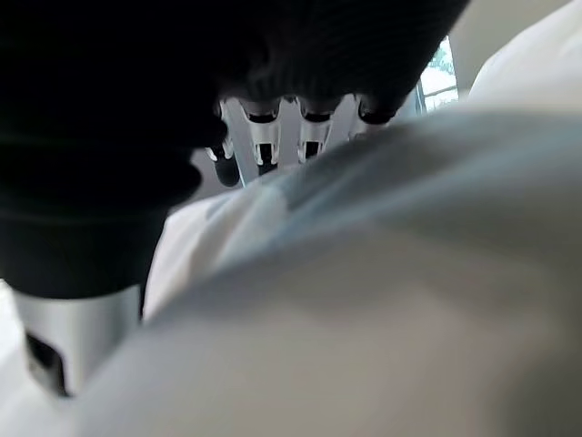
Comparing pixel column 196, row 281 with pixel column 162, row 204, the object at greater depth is pixel column 196, row 281.
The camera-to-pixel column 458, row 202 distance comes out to 74 millimeters.
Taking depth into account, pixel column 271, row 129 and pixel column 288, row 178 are 67 millimeters apart.
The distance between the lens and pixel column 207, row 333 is 72 millimeters.
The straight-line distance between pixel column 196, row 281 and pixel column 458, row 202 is 75 millimeters.
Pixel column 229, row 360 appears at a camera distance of 66 millimeters.
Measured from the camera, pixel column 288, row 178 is 107 millimeters away.
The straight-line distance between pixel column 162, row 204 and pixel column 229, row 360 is 38 millimeters.
